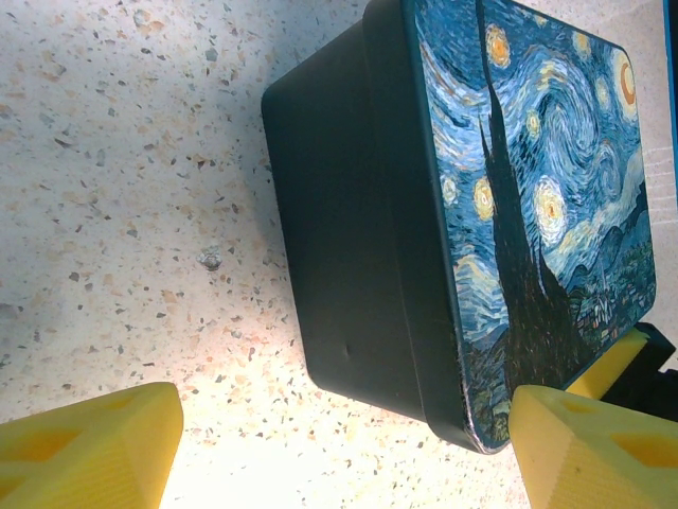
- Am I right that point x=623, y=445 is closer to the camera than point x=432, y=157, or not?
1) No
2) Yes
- 2) Yes
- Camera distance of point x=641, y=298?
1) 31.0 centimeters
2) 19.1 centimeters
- 2) 19.1 centimeters
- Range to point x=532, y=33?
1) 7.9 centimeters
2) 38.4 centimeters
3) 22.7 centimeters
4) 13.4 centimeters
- 4) 13.4 centimeters
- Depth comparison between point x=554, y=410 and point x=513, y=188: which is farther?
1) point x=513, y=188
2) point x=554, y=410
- 1) point x=513, y=188
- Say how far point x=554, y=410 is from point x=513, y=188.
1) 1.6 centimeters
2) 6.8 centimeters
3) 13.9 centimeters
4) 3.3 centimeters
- 2) 6.8 centimeters
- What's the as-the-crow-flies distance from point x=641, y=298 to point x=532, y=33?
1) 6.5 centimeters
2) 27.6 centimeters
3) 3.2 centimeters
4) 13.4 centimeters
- 4) 13.4 centimeters
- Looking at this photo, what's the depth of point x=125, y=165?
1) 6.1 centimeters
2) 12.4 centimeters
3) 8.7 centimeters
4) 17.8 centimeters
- 2) 12.4 centimeters
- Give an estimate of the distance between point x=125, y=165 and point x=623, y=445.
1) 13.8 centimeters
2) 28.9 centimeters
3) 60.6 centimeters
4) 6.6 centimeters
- 1) 13.8 centimeters
